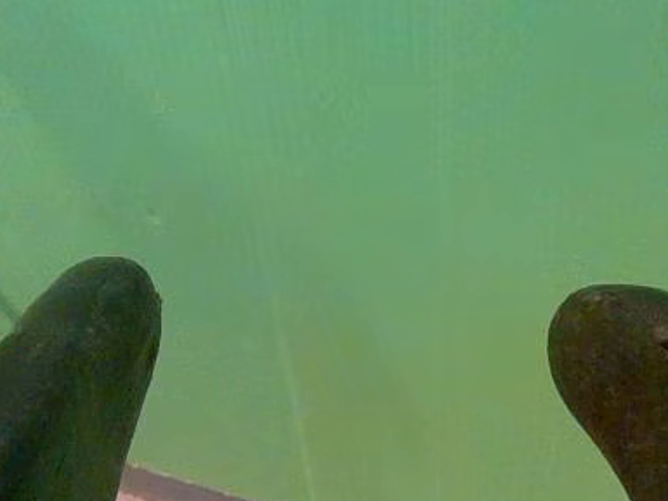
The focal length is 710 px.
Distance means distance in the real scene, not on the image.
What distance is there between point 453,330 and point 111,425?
0.304ft

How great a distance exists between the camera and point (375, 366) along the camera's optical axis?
0.172m

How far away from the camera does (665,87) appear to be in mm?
109

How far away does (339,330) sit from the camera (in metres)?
0.169

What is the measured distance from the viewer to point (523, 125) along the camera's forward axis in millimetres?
121

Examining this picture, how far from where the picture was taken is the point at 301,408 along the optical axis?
0.636ft

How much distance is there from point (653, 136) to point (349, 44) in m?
0.053

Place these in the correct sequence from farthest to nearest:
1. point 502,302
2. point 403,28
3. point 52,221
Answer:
1. point 52,221
2. point 502,302
3. point 403,28

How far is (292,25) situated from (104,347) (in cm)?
7.2

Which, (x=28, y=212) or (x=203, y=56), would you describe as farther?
(x=28, y=212)

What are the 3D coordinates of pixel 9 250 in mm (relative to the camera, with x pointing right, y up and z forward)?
(-93, 0, 197)

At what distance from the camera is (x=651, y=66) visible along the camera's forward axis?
108mm

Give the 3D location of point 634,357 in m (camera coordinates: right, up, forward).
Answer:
(0.035, -0.013, 0.083)

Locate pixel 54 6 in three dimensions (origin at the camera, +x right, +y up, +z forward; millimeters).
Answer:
(-57, 50, 139)

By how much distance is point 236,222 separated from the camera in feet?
0.521

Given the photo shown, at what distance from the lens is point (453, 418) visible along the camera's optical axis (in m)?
0.173

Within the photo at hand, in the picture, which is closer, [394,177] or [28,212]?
[394,177]

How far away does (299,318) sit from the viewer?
6.74 inches

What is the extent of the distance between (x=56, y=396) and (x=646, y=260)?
0.344 feet

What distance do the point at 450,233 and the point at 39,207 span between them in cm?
10.8

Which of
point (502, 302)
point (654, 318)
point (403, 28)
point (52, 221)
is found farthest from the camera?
point (52, 221)

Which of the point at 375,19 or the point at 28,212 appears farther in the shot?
the point at 28,212

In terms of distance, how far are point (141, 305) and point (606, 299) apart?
0.060 m
